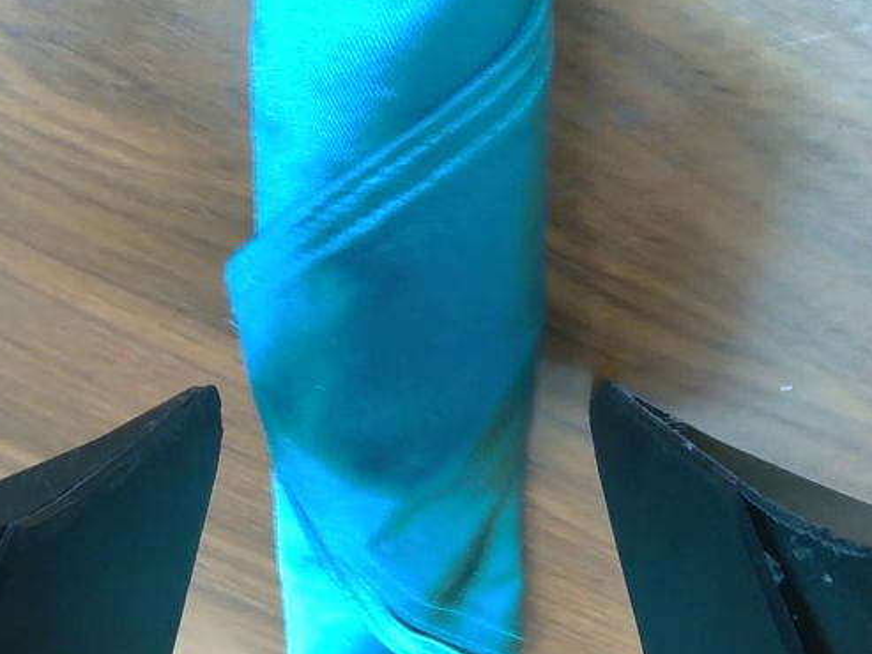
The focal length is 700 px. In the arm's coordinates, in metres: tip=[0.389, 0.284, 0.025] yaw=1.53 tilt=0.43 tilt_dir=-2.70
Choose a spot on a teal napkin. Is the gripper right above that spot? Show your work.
Teal napkin: pixel (386, 283)
Where the gripper would land: (403, 400)
Error right in the image ≈ 0.003 m
Error up in the image ≈ 0.039 m
Image right, in the arm's axes = (cos(yaw), sin(yaw)) = (cos(1.53), sin(1.53)) = (0.041, 0.999)
Image up, in the arm's axes = (-sin(yaw), cos(yaw)) = (-0.999, 0.041)
Move = error right × image right + error up × image up = 0.003 × (0.041, 0.999) + 0.039 × (-0.999, 0.041) = (-0.039, 0.005) m
New position = tip + move = (0.389, 0.284) + (-0.039, 0.005) = (0.350, 0.289) m
Length of the move = √((-0.039)² + 0.005²) = 0.039 m
Lined up (within 0.02 m)? 0.039 ≥ 0.02, so no
